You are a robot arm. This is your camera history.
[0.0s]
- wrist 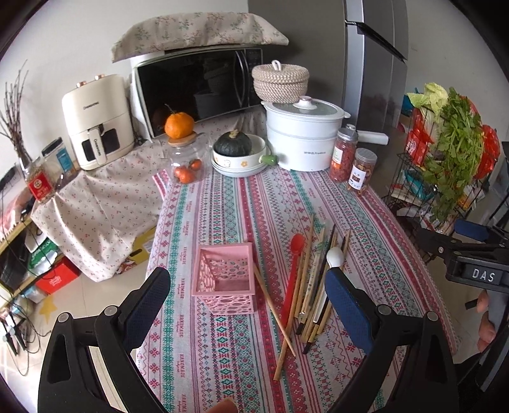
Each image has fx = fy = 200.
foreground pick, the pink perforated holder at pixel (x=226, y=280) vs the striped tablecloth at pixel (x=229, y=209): The pink perforated holder.
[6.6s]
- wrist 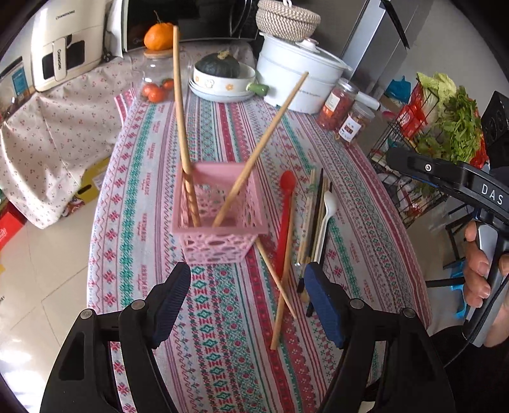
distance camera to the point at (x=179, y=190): 16.1 centimetres.
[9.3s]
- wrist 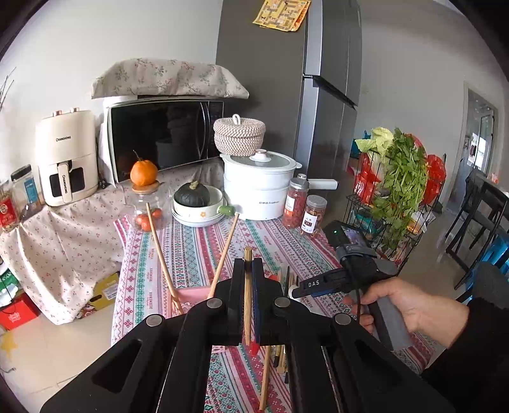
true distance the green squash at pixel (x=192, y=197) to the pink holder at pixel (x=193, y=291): 32.3 centimetres.
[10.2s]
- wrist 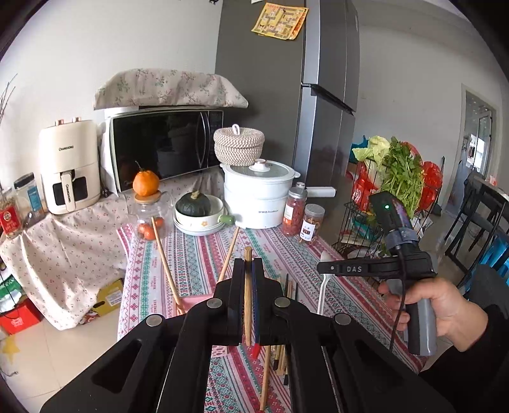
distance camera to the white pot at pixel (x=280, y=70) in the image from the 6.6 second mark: 36.6 centimetres.
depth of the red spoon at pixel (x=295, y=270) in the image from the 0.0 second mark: 33.8 centimetres.
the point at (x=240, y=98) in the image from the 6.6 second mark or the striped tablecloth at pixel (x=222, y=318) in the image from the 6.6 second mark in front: The striped tablecloth at pixel (x=222, y=318) in the image from the 6.6 second mark.
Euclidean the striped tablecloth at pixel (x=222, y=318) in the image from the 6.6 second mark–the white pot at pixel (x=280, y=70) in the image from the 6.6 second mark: 50.3 centimetres.
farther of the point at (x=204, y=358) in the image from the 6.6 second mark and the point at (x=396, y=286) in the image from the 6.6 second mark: The point at (x=396, y=286) in the image from the 6.6 second mark.
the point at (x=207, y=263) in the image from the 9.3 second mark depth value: 45.1 centimetres.
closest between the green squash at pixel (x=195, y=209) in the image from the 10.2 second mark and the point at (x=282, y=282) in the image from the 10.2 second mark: The point at (x=282, y=282) in the image from the 10.2 second mark.
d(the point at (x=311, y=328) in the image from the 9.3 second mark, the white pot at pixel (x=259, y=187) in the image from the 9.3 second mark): 50.6 centimetres.
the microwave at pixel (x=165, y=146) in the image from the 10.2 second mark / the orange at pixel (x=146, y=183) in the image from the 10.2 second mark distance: 19.9 centimetres.
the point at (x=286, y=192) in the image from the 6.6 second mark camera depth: 31.6 centimetres.
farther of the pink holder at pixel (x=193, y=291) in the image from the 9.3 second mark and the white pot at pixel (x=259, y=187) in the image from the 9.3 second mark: The white pot.
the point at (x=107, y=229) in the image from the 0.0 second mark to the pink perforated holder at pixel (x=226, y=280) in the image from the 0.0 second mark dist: 55.2 centimetres.
